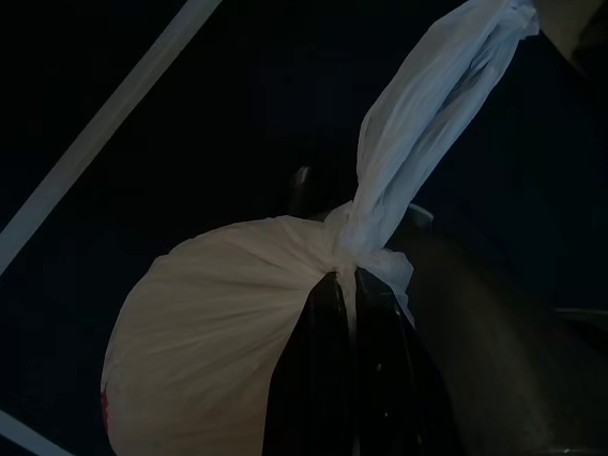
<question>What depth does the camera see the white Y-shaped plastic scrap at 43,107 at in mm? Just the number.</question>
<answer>no white Y-shaped plastic scrap visible</answer>
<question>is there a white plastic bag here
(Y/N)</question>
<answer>Y</answer>
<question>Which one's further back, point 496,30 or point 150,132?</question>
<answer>point 150,132</answer>
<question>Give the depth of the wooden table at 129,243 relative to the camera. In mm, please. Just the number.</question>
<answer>wooden table not visible</answer>
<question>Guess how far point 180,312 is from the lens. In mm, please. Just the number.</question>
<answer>125</answer>
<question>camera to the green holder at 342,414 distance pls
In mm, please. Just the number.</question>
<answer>not visible</answer>
